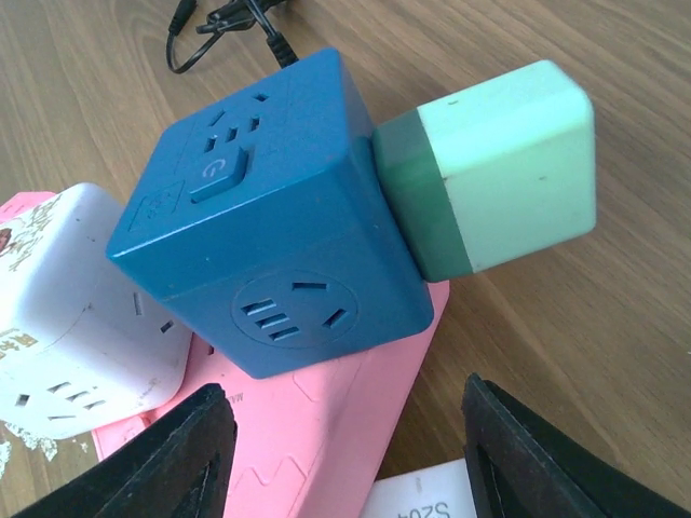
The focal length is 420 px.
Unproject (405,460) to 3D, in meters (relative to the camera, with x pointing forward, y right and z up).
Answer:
(0.151, 0.021, -0.072)

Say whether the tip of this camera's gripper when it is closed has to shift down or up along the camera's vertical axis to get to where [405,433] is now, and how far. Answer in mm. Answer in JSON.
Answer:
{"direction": "down", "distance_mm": 30}

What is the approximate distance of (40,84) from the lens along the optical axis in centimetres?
30.5

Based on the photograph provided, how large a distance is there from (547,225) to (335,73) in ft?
0.20

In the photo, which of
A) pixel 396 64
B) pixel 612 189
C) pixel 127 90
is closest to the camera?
pixel 612 189

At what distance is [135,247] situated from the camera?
0.283 ft

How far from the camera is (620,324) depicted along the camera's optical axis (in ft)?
0.46

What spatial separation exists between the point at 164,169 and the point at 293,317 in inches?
1.92

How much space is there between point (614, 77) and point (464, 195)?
0.400 ft

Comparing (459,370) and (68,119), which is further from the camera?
(68,119)

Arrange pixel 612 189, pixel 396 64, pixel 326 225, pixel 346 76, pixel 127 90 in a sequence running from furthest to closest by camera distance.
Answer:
pixel 127 90 > pixel 396 64 > pixel 612 189 > pixel 346 76 > pixel 326 225

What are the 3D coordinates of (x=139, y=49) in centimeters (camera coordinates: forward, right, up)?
(27.6, -13.7, 14.0)

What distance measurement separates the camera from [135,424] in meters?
0.13

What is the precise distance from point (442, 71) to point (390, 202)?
127mm

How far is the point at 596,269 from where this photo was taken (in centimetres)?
14.7

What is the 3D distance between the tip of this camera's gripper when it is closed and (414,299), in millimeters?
29

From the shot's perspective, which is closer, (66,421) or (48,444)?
(66,421)

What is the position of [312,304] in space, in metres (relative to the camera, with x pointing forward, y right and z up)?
(0.101, -0.008, -0.011)

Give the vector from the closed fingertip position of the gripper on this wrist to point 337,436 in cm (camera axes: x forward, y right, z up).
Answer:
(1.4, -0.3, -1.3)

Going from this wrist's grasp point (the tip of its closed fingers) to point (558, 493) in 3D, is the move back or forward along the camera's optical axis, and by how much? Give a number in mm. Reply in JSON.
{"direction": "back", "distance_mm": 42}

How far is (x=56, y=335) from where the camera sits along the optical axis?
4.16 inches

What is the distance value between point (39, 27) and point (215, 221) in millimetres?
372

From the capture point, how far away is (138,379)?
0.12 m

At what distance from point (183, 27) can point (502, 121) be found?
10.08 inches

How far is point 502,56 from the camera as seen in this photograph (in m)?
0.18

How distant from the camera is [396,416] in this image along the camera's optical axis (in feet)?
0.42

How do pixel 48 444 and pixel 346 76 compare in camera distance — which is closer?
pixel 346 76
